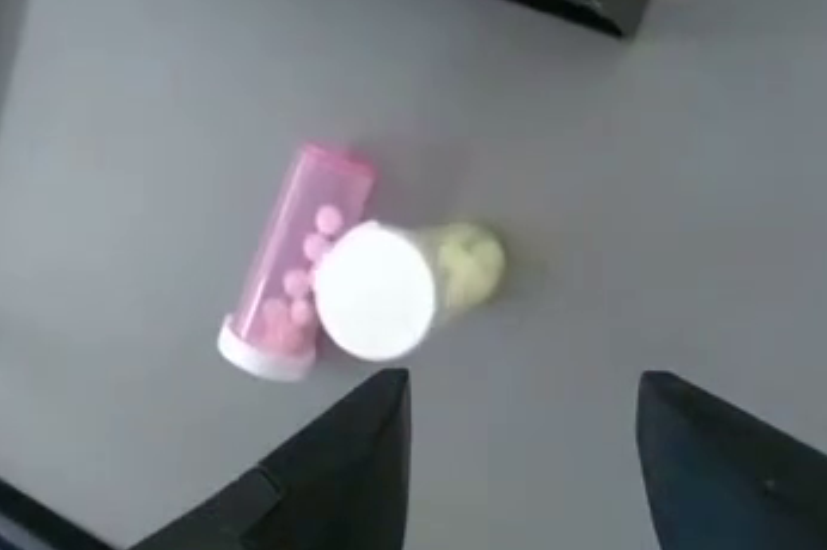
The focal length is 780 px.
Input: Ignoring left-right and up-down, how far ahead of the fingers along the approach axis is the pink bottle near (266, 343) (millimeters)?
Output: It's 96 mm.
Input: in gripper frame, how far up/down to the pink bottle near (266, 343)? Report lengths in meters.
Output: It's 0.036 m down in the gripper's frame.
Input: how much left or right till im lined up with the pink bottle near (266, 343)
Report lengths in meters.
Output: Just about 0.062 m left.
